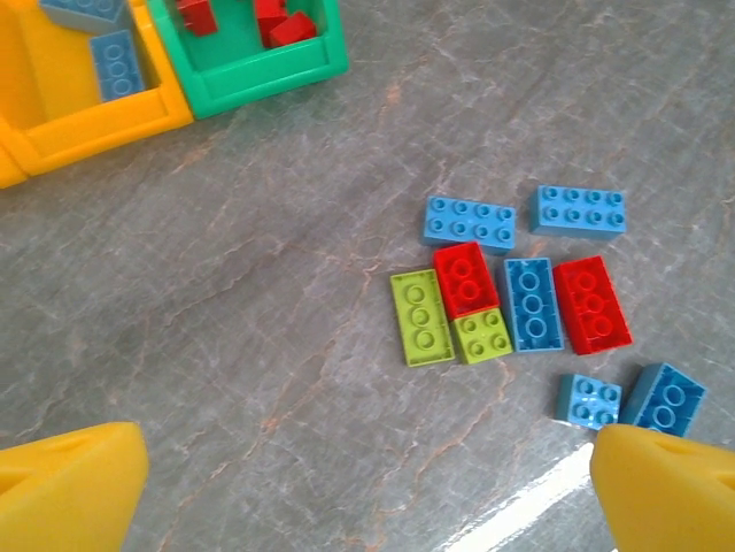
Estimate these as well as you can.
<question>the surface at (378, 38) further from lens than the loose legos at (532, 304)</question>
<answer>Yes</answer>
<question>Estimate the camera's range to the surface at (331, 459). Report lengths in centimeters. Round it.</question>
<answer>Somewhere near 30 centimeters.</answer>
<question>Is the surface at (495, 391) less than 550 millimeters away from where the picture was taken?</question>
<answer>Yes</answer>
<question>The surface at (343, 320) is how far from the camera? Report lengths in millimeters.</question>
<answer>The camera is 321 millimeters from the surface at (343, 320).</answer>
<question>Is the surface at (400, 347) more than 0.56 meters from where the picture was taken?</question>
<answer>No</answer>
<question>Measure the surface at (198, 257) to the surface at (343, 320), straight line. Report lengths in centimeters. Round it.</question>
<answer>It comes to 12 centimeters.</answer>
